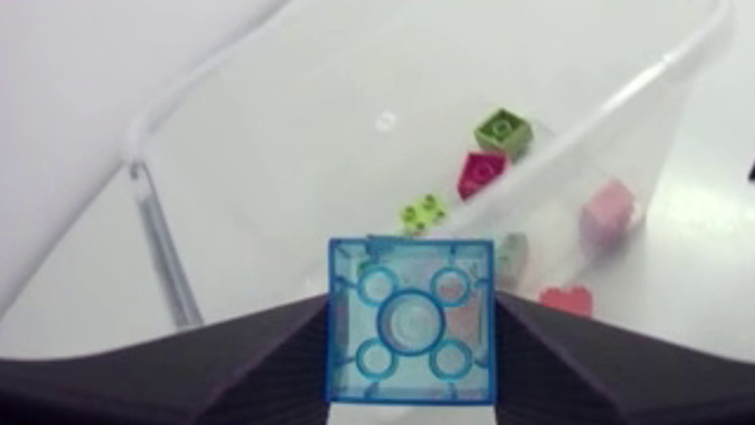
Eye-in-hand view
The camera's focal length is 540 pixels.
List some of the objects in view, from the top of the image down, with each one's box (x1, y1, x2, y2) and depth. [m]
1. green toy block: [474, 109, 533, 161], 0.391 m
2. red toy block: [458, 151, 507, 201], 0.371 m
3. green toy block: [401, 194, 446, 236], 0.367 m
4. red toy block: [538, 286, 595, 316], 0.292 m

